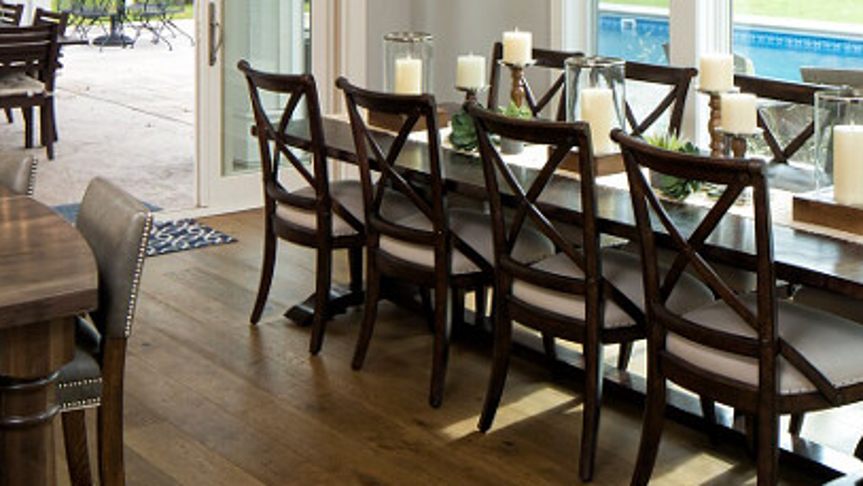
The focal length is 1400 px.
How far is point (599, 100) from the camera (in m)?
4.324
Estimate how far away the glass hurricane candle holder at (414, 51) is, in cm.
509.8
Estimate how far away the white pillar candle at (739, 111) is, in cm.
372.1
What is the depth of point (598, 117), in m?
4.297
